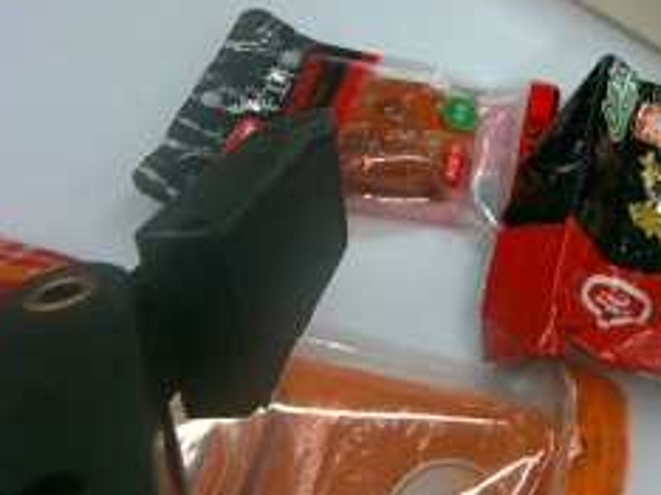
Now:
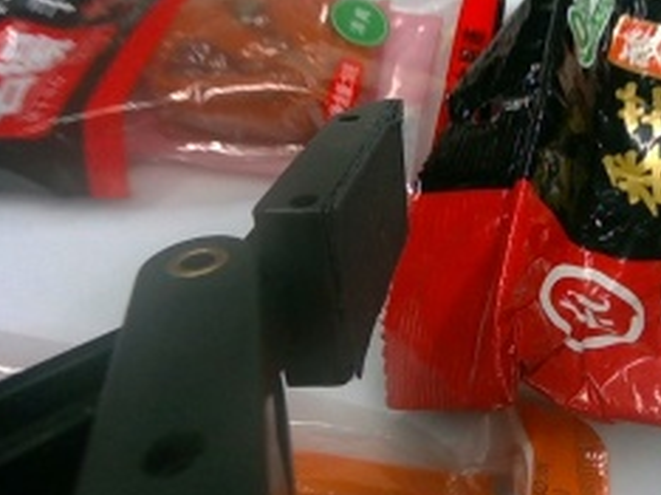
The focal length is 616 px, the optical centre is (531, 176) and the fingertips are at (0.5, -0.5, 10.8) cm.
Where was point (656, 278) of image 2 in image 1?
out of view
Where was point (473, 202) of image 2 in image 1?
[537, 232]
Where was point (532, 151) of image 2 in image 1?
[576, 200]
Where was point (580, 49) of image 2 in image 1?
[612, 129]
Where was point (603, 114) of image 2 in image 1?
[629, 174]
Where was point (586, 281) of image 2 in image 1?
[613, 286]
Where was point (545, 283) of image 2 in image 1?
[585, 285]
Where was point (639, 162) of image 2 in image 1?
[654, 208]
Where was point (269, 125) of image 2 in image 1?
[405, 184]
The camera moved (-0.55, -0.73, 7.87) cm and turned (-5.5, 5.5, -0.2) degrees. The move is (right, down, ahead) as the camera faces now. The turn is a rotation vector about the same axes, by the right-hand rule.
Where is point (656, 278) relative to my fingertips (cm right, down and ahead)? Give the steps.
Match in image 1: out of view, so can't triangulate
Depth ≈ 15.0 cm
Right of the camera = (x − centre x) × depth ÷ focal length = (656 − 531) × 15.0 ÷ 616 = 3.0 cm
Down from the camera = (y − centre y) × depth ÷ focal length = (278 − 176) × 15.0 ÷ 616 = 2.5 cm
From the fingertips = (right, down, depth) − fingertips = (3.0, 2.5, 15.0) − (0.5, -0.5, 10.8) = (2.5, 3.0, 4.2) cm
Between the fingers? no
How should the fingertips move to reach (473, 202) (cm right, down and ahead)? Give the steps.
Match in image 1: (537, 232)
Lens distortion: small
Without the rotation = (537, 232) rotated by (5.5, -5.5, 0.2) degrees = (478, 173)
Disparity in y = 173 − 202 = -29 px
Pixels from centre = 173 − 176 = -3 px
Depth = (focal length × move down − pixels from centre × move ahead) ÷ disparity = (616 × (-0.73) − (-3) × 7.87) ÷ (-29) = (-449.68 − (-23.61)) ÷ (-29) = -426.07 ÷ (-29) = 14.7 cm
Right of the camera = (x − centre x) × depth ÷ focal length = (473 − 531) × 14.7 ÷ 616 = -1.4 cm
Down from the camera = (y − centre y) × depth ÷ focal length = (202 − 176) × 14.7 ÷ 616 = 0.6 cm
From the fingertips = (right, down, depth) − fingertips = (-1.4, 0.6, 14.7) − (0.5, -0.5, 10.8) = (-1.9, 1.1, 3.9) cm
Between the fingers? no
